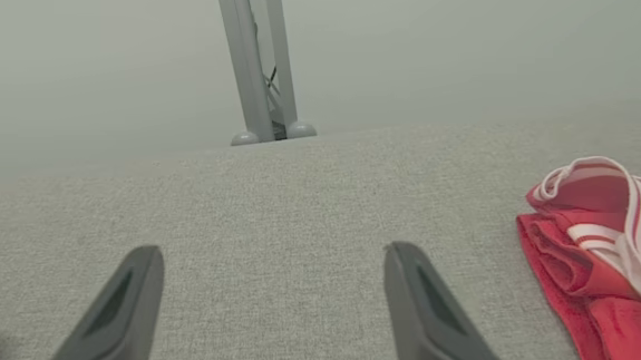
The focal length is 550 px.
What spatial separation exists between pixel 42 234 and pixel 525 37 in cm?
58.8

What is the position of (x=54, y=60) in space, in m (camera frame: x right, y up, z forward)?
(-0.334, 0.150, 0.671)

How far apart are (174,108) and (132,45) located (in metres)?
0.095

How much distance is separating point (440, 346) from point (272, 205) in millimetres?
271

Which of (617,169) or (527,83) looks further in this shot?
(527,83)

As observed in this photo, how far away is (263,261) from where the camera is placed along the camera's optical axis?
296 mm

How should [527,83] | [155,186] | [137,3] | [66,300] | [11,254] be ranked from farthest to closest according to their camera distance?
[527,83] → [137,3] → [155,186] → [11,254] → [66,300]

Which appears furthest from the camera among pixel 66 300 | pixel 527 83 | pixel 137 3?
pixel 527 83

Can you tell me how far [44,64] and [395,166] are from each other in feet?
1.672

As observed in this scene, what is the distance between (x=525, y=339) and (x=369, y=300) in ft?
0.227

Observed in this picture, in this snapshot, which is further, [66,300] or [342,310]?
[66,300]

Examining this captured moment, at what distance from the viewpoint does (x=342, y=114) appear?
2.438 ft

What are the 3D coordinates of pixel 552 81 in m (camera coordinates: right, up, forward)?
(0.287, 0.121, 0.726)

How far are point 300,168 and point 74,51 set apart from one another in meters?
0.426

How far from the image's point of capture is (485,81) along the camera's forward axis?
723mm

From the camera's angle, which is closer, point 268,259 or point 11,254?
point 268,259

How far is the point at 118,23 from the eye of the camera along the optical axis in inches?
25.80

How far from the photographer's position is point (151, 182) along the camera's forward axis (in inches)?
15.63

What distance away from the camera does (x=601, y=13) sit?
26.88 inches

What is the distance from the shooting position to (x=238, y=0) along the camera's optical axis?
65.7 cm

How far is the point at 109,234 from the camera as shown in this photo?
0.335m

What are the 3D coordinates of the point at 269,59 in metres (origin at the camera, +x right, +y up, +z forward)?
(-0.067, 0.152, 0.707)

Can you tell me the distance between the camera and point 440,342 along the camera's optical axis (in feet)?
0.269
